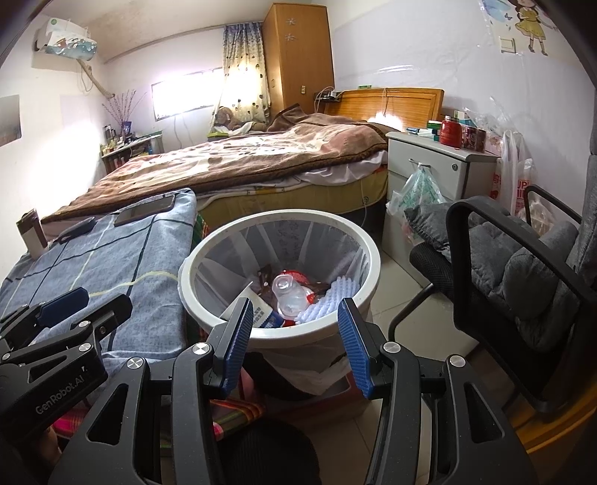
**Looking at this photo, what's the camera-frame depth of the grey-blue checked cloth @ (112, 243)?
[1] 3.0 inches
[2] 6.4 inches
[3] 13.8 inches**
[3]

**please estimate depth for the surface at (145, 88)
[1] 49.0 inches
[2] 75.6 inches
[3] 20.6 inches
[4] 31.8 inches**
[2]

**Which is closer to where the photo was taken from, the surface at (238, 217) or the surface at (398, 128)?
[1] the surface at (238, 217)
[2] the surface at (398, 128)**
[1]

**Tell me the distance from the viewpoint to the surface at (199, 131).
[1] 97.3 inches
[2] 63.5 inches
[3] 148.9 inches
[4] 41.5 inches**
[1]

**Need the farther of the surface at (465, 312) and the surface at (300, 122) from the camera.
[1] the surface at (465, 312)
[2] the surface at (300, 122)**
[2]

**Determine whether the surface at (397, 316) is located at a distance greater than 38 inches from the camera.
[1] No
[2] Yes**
[1]

